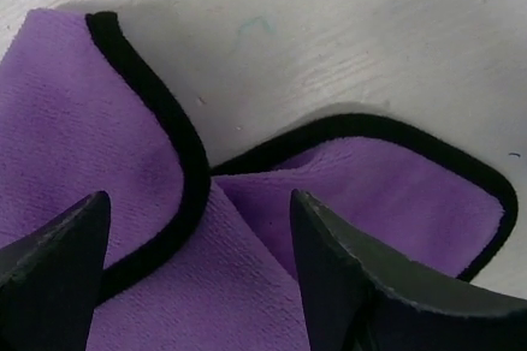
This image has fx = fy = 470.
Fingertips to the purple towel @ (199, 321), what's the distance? Around 5.5 centimeters to the purple towel @ (199, 321).
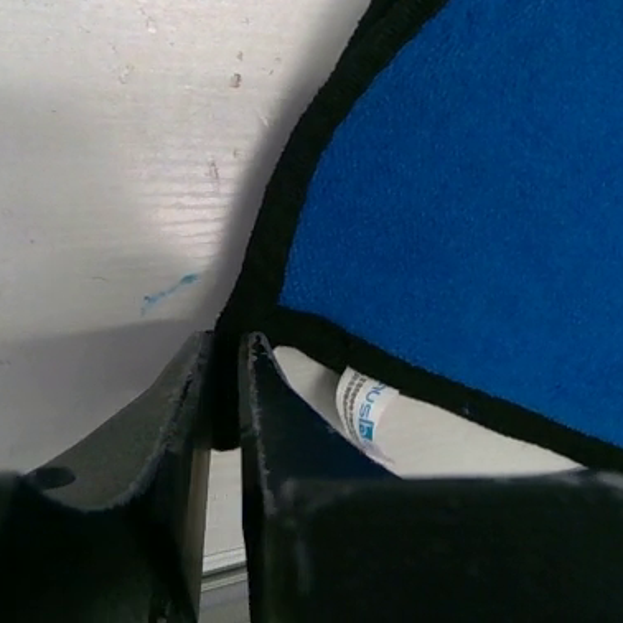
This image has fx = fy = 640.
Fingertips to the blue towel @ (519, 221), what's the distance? Around 9.1 centimeters to the blue towel @ (519, 221).
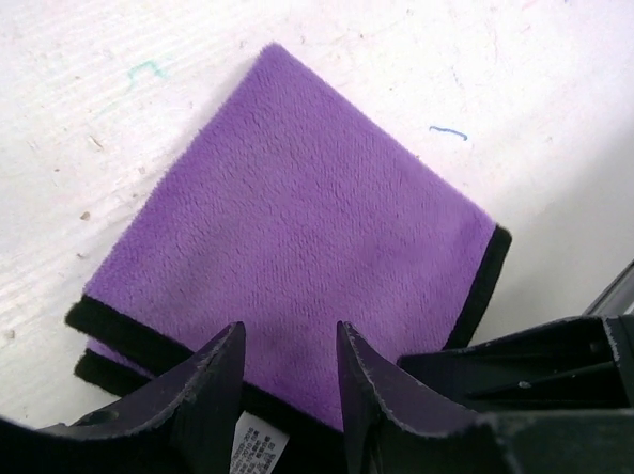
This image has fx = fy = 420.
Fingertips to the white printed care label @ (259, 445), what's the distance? Around 5.0 centimeters to the white printed care label @ (259, 445).
